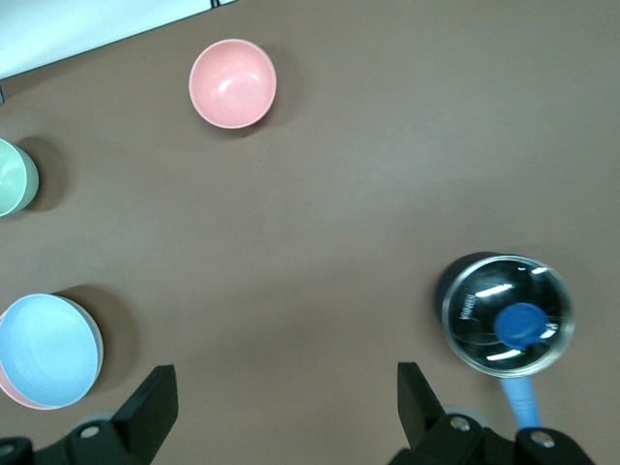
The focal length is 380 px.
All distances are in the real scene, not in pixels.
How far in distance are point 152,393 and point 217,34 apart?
64.2cm

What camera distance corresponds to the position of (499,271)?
1.758 ft

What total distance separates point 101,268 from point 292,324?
357 millimetres

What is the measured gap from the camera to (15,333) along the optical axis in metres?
0.644

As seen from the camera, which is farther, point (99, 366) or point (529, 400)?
point (99, 366)

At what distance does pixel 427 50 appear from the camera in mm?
588

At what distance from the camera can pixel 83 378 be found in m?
0.635

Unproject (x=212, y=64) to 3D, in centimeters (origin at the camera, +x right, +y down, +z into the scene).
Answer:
(-16.4, -27.9, 61.2)

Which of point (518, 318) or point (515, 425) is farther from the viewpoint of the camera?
point (515, 425)

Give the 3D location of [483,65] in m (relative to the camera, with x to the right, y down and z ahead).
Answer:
(0.268, -0.263, 0.580)

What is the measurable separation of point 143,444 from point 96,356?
60.0 centimetres

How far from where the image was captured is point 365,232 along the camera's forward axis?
613 millimetres

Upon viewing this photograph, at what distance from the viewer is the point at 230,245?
2.095ft

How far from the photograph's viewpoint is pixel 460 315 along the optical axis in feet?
1.784

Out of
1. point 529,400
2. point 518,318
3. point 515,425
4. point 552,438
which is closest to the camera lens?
point 552,438

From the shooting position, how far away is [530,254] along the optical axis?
0.588 meters

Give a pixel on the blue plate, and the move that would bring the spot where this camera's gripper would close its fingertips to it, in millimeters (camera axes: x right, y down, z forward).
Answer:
[47, 349], offset (-454, 143, 489)

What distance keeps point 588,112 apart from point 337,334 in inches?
20.53
